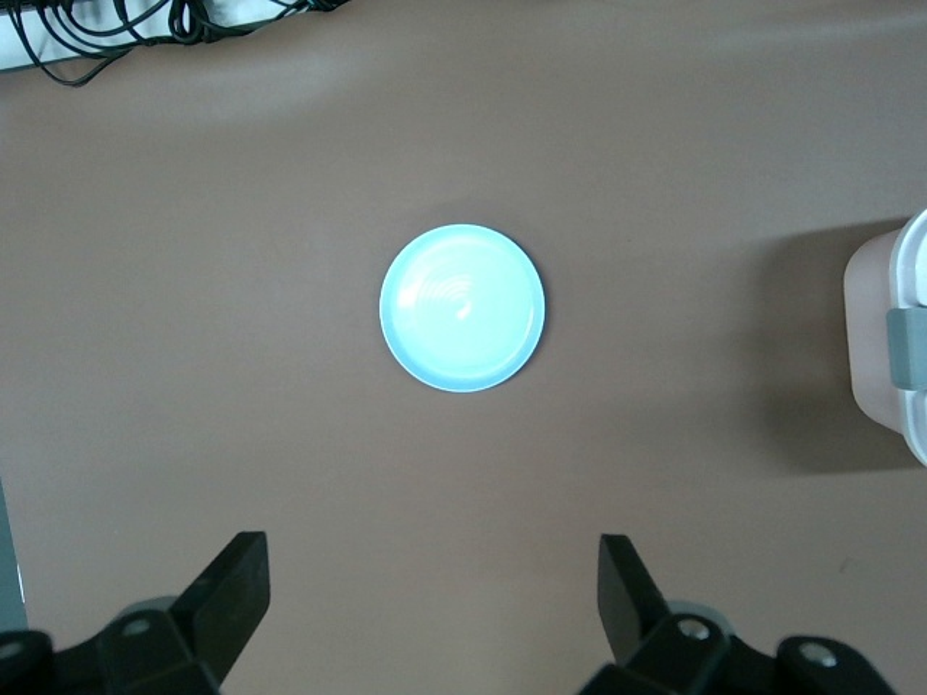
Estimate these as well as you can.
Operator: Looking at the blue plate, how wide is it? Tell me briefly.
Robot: Somewhere near 18.4cm.
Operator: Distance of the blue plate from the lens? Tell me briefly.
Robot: The camera is 62.8cm from the blue plate.
